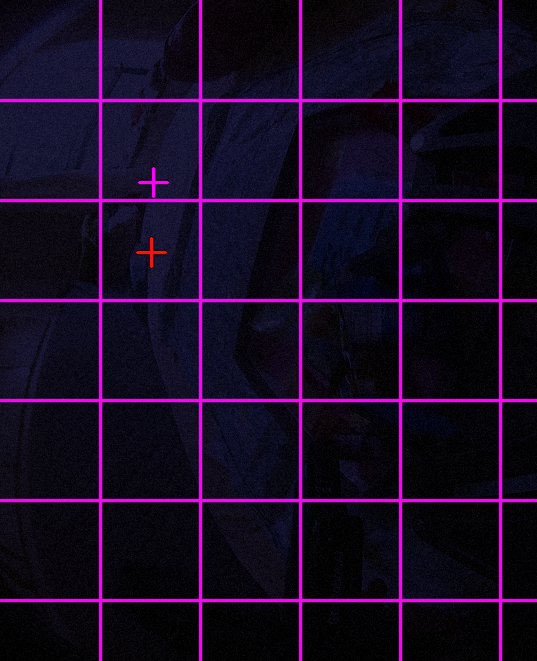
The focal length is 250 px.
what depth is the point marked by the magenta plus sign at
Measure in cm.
114.4 centimeters
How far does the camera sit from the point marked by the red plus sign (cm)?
100.4 centimeters
